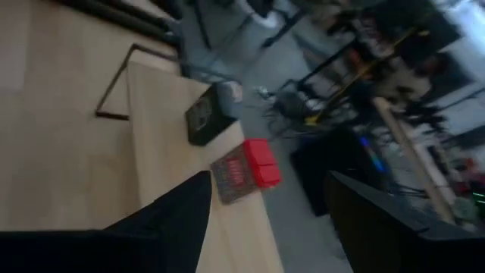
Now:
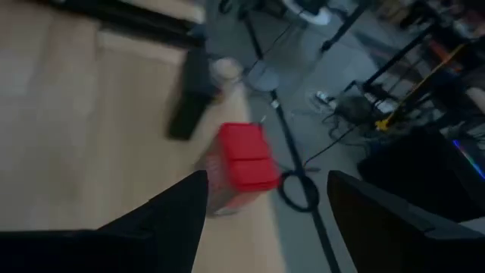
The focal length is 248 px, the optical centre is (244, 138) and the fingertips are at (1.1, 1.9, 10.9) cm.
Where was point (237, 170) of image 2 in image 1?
[260, 172]
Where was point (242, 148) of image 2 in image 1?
[261, 157]
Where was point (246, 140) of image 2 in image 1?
[262, 151]
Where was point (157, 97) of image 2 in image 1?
[175, 109]
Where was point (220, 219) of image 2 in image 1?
[232, 206]
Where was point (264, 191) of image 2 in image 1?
[271, 186]
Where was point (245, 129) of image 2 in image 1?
[260, 143]
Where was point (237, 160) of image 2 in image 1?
[259, 166]
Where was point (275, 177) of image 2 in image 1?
[279, 176]
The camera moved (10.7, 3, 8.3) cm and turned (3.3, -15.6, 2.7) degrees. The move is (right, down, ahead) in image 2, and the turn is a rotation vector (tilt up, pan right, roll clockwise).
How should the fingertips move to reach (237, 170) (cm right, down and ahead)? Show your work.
Match in image 1: (260, 172)
Lens distortion: small
Corrected for the turn = (260, 172) rotated by (-3.3, 15.6, -2.7) degrees = (333, 187)
Parallax in x = 333 − 237 = 96 px
Pixels from centre = 333 − 244 = 89 px
Depth = (focal length × move right − pixels from centre × move ahead) ÷ parallax = (248 × 10.7 − 89 × 8.3) ÷ 96 = (2653.6 − 738.7) ÷ 96 = 1914.9 ÷ 96 = 19.9 cm
Right of the camera = (x − centre x) × depth ÷ focal length = (237 − 244) × 19.9 ÷ 248 = -0.6 cm
Down from the camera = (y − centre y) × depth ÷ focal length = (170 − 138) × 19.9 ÷ 248 = 2.6 cm
Offset = (right, down, depth) − fingertips = (-0.6, 2.6, 19.9) − (1.1, 1.9, 10.9) = (-1.7, 0.7, 9.0) cm
If I closed now, would that point be between the fingertips? no
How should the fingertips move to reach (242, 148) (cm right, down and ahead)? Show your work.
Match in image 1: (261, 157)
Lens distortion: small
Corrected for the turn = (261, 157) rotated by (-3.3, 15.6, -2.7) degrees = (334, 171)
Parallax in x = 334 − 242 = 92 px
Pixels from centre = 334 − 244 = 90 px
Depth = (focal length × move right − pixels from centre × move ahead) ÷ parallax = (248 × 10.7 − 90 × 8.3) ÷ 92 = (2653.6 − 747) ÷ 92 = 1906.6 ÷ 92 = 20.7 cm
Right of the camera = (x − centre x) × depth ÷ focal length = (242 − 244) × 20.7 ÷ 248 = -0.2 cm
Down from the camera = (y − centre y) × depth ÷ focal length = (148 − 138) × 20.7 ÷ 248 = 0.8 cm
Offset = (right, down, depth) − fingertips = (-0.2, 0.8, 20.7) − (1.1, 1.9, 10.9) = (-1.3, -1.1, 9.8) cm
If I closed now, would that point be between the fingertips? no
